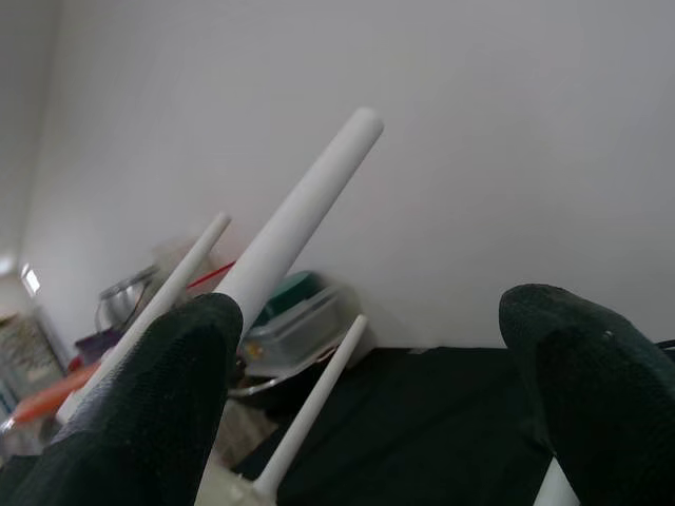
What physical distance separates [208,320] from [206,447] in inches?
0.89

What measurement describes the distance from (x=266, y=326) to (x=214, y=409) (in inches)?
39.30

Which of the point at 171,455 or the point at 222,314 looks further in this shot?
the point at 222,314

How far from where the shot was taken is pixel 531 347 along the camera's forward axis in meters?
0.085

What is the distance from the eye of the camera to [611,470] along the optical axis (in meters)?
0.065

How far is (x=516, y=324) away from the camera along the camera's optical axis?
0.306 feet

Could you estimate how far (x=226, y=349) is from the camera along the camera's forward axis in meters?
0.086

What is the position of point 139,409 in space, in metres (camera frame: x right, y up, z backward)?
(-0.029, -0.023, -0.062)

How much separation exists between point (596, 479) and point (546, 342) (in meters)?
0.023

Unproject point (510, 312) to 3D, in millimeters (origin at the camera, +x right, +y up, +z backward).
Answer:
(39, -14, -97)

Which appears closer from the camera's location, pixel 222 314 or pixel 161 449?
pixel 161 449

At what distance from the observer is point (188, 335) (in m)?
0.076

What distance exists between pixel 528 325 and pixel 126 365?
0.248 feet

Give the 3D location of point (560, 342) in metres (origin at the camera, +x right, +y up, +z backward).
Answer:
(0.040, -0.016, -0.077)

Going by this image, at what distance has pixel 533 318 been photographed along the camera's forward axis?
87 mm

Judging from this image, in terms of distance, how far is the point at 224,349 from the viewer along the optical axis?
0.085 m

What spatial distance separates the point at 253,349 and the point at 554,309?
1.111 meters

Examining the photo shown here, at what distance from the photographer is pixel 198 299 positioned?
0.093 metres

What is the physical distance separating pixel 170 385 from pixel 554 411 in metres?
0.068

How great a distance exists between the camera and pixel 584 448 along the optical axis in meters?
0.071
